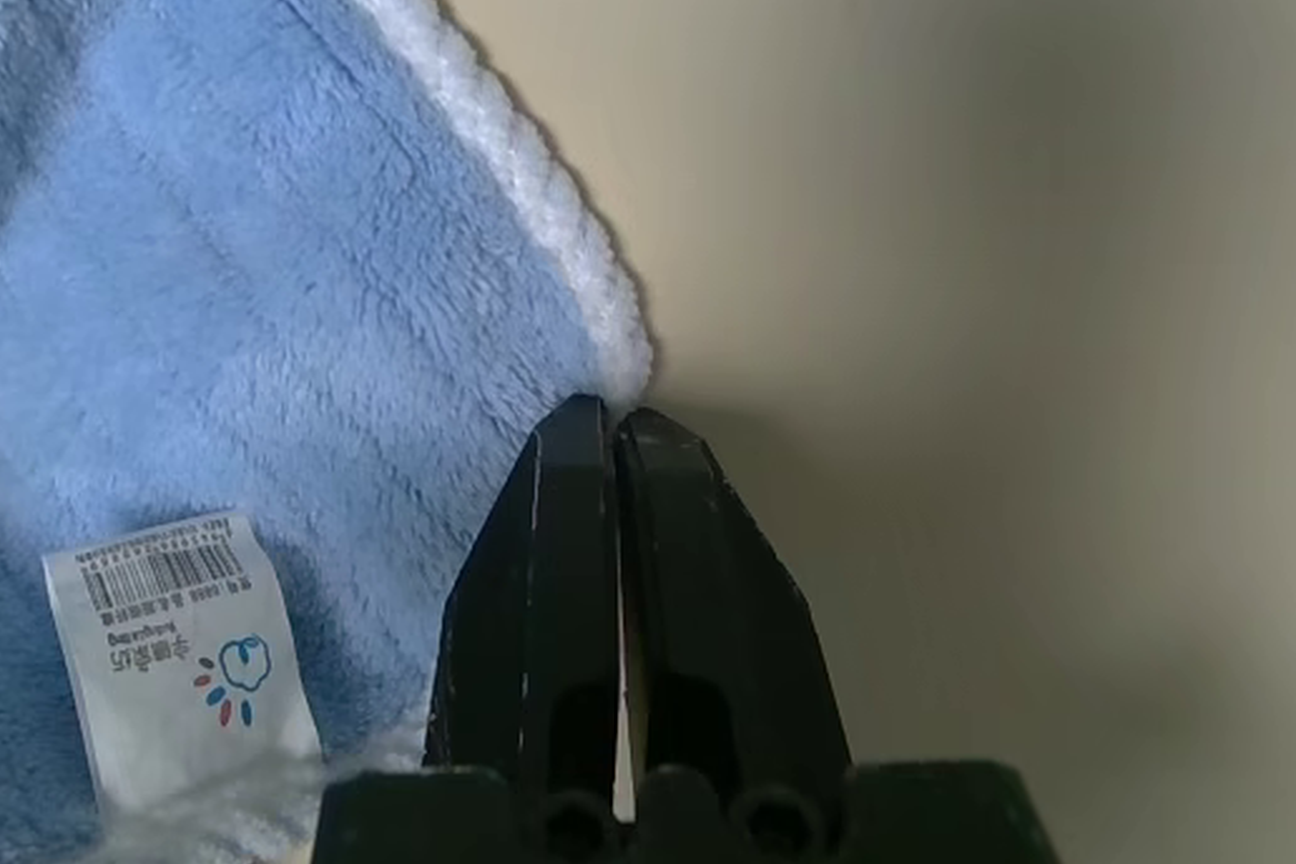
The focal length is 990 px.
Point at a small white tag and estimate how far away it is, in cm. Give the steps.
Pixel: (184, 646)
Edges: (147, 531), (210, 777)
Span in the image = sqrt((210 - 147)**2 + (777 - 531)**2) = 254 px
Real span ~ 3.0 cm
Depth = focal length * real span / span in the image = 990 * 3.0 / 254 = 11.7 cm
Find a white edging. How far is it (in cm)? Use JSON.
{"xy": [468, 101], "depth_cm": 11.4}
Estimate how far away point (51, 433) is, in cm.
12.1
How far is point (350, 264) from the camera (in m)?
0.114
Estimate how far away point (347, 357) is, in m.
0.114
